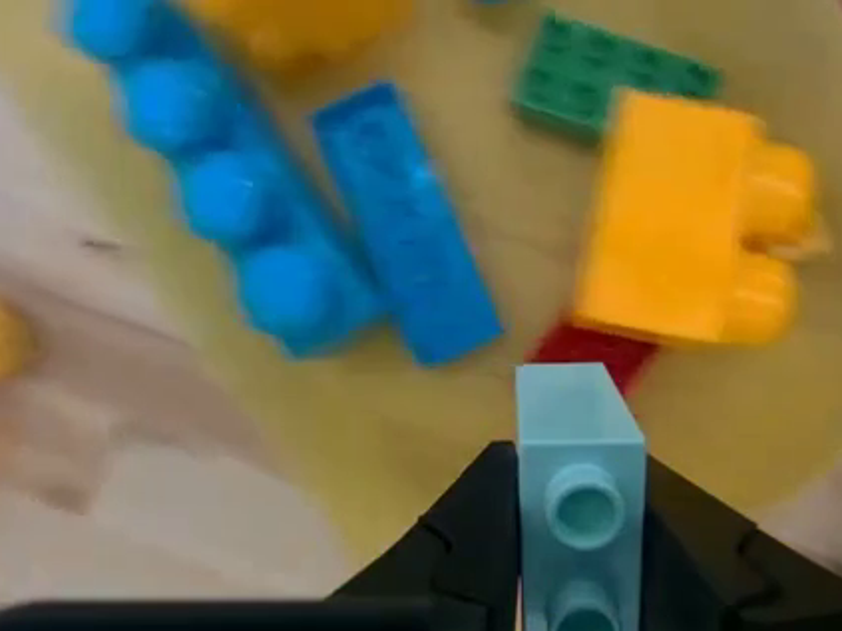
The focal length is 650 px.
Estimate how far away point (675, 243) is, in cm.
17.0
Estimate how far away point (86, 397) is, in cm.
25.2
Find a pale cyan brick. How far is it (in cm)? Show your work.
Pixel: (578, 428)
Edges: (520, 512), (643, 512)
Apparent span = 643 − 520 = 123 px
Physical span ≈ 1.6 cm
Distance from the camera = focal length × physical span / apparent span = 650 × 1.6 / 123 = 8.5 cm
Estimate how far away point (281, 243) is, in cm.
18.6
